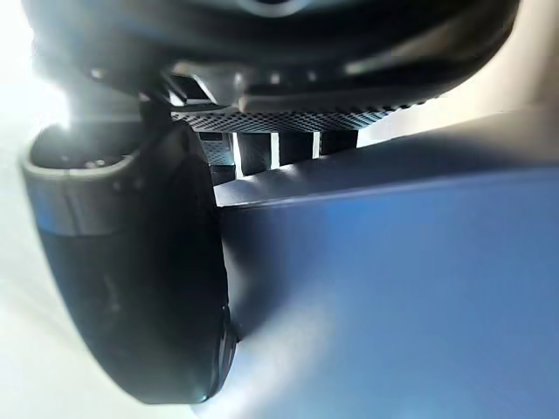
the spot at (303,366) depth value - 0.075 meters
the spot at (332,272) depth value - 0.061 meters
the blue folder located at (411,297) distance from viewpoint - 0.052 meters
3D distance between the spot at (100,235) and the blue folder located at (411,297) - 0.059 meters
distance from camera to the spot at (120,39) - 0.043 meters
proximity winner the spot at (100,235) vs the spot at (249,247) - The spot at (100,235)
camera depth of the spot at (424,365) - 0.054 meters
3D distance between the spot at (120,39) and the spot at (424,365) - 0.082 meters
